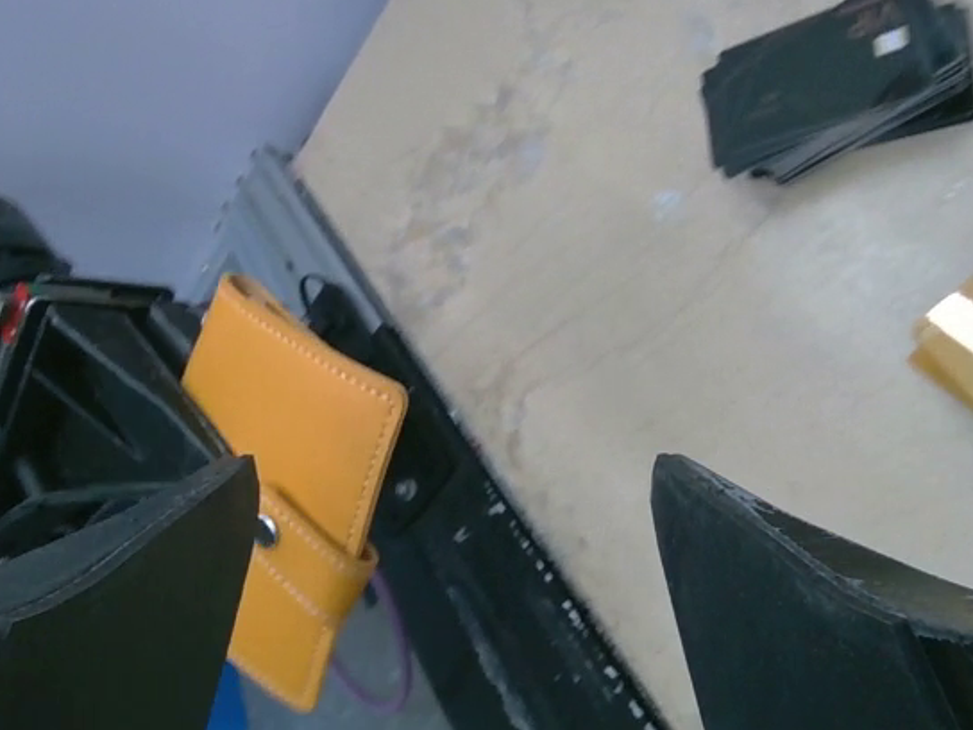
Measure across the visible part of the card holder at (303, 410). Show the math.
Actual size ≈ 9.7 cm
Opposite edges: (242, 670), (306, 329)
Size in the image = √((306 - 242)² + (670 - 329)²) = 347 px
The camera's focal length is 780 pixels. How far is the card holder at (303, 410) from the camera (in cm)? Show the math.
Depth = focal length × actual size / size in the image = 780 × 9.7 / 347 = 21.8 cm
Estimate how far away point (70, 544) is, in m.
0.091
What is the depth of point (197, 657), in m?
0.112
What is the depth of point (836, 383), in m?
0.342
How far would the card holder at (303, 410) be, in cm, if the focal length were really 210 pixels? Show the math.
Depth = focal length × actual size / size in the image = 210 × 9.7 / 347 = 5.9 cm
